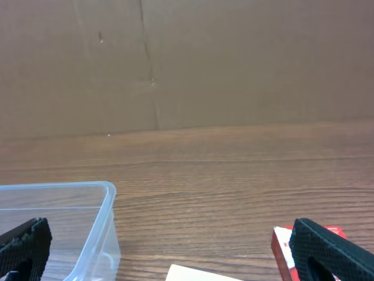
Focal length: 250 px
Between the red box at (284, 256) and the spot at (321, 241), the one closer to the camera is the spot at (321, 241).
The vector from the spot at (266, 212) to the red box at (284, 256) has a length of 3.9 in.
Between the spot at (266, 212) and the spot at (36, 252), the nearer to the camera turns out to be the spot at (36, 252).
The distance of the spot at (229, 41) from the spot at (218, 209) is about 14.0 in.
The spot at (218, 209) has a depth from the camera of 14.6 in.
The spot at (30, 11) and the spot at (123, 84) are 9.8 in apart.
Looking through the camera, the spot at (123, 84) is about 23.1 in away.
